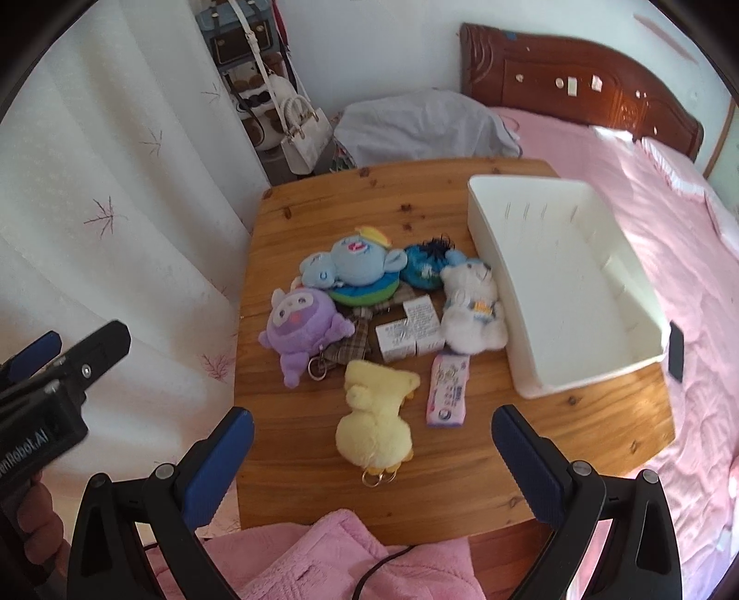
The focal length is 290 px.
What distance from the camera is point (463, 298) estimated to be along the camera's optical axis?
0.956ft

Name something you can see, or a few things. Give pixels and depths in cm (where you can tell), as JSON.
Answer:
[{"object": "yellow duck", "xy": [374, 415], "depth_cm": 27.1}, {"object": "wooden table", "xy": [462, 461], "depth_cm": 28.3}, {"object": "pink packet", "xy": [448, 388], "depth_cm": 29.3}, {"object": "pink bed", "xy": [647, 222]}, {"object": "white bin", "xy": [572, 286], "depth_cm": 35.2}, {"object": "blue plush", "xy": [355, 266], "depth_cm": 33.0}]

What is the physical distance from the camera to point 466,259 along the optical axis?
0.352 metres

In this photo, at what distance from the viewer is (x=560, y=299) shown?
13.64 inches

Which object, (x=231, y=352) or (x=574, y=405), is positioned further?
(x=231, y=352)

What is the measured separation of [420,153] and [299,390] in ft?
2.364

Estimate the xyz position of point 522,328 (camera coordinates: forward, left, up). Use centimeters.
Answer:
(25.6, -14.6, -0.3)

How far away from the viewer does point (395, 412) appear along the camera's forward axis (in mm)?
282

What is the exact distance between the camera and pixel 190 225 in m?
0.392

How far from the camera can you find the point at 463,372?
0.971 feet

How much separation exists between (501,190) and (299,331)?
1.165 ft

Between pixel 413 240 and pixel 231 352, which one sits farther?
pixel 231 352

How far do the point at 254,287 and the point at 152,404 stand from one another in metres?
0.239

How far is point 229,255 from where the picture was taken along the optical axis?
48.7cm

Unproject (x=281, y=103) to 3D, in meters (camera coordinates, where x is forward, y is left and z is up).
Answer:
(0.564, 0.252, 0.600)

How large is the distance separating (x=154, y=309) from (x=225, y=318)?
0.143m

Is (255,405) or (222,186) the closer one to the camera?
(255,405)

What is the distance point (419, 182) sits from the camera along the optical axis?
482mm
